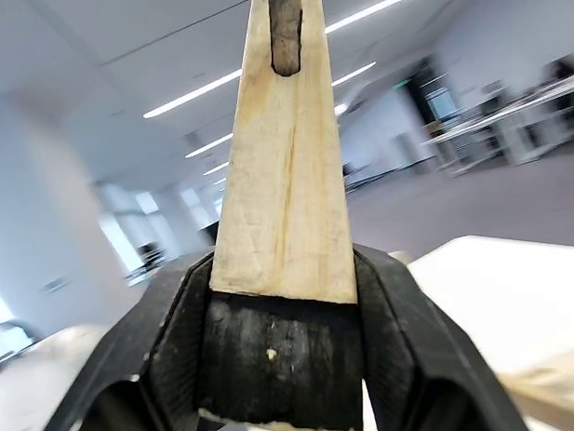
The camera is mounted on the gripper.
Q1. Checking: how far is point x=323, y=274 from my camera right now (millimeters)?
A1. 73 millimeters.

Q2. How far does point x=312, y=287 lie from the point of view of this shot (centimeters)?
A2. 7.2 centimeters.

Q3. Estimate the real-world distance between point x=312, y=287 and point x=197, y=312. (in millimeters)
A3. 29 millimeters.

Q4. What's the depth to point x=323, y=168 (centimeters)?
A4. 8.7 centimeters.

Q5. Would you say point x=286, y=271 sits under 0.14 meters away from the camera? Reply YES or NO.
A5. YES.

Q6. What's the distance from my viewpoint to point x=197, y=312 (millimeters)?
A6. 69 millimeters.

